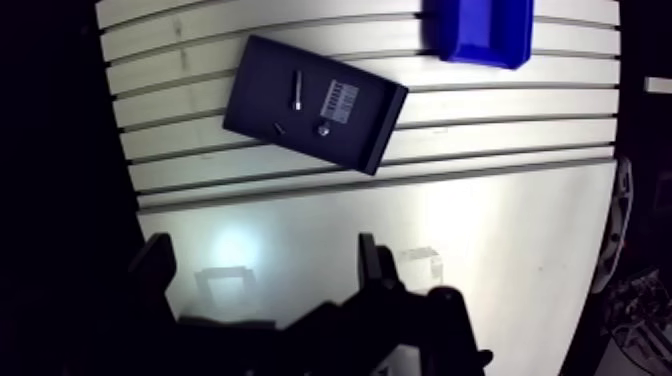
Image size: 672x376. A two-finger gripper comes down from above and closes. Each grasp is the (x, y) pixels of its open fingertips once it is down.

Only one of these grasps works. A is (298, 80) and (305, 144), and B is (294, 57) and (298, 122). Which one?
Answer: B

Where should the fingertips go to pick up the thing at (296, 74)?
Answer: [[283, 89], [310, 90]]

